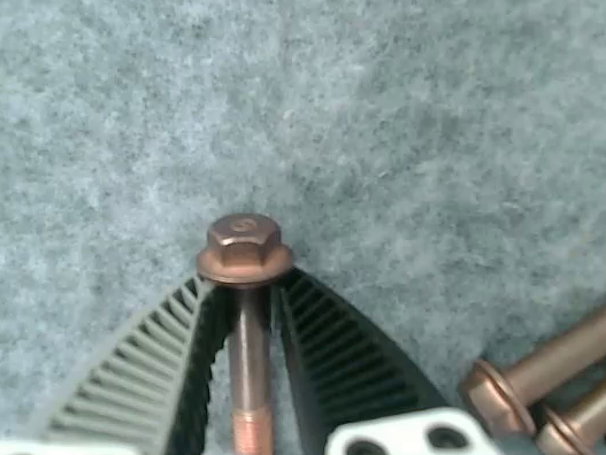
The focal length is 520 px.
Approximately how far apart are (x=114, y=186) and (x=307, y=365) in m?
0.068

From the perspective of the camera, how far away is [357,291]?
0.435ft

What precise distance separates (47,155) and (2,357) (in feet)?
0.174

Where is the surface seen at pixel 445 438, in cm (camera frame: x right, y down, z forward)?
(2.0, 3.0, 7.6)

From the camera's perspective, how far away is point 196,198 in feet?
0.424

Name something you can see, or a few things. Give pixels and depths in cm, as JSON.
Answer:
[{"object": "grey mat", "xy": [407, 76], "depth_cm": 12.8}, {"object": "copper-coloured bolt", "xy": [247, 249], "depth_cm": 10.0}]

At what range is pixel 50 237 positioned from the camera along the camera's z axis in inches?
5.09

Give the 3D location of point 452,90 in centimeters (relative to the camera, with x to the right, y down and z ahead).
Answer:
(3.7, -3.4, 12.9)

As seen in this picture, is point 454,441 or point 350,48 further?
point 350,48

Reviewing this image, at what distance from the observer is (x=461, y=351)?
0.135 m

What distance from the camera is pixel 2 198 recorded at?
128 mm

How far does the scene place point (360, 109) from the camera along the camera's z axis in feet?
0.422

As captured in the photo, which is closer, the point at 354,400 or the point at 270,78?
the point at 354,400

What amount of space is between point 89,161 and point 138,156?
0.012 metres

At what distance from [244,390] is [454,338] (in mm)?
56

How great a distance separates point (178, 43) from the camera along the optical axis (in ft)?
0.412

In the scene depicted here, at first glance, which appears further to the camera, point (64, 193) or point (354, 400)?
point (64, 193)

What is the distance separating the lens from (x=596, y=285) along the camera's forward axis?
0.440 feet
